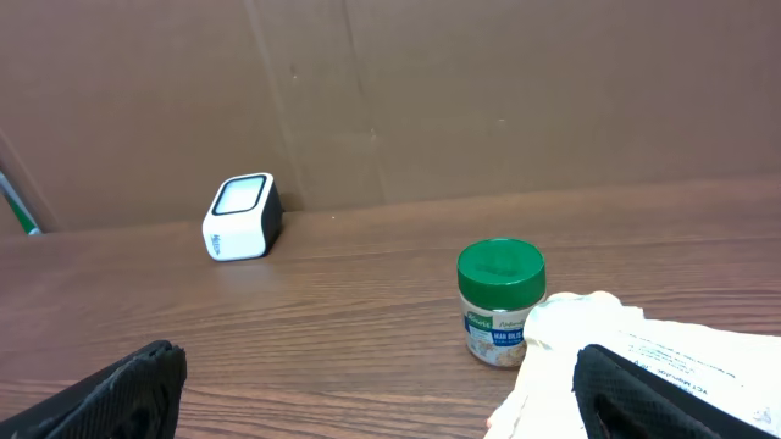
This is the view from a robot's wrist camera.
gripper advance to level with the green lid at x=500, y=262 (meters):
0.190
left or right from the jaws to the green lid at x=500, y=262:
right
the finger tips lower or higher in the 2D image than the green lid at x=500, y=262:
lower
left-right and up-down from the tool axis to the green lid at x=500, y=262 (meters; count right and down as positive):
0.086, 0.086
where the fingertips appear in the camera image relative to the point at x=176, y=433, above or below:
above
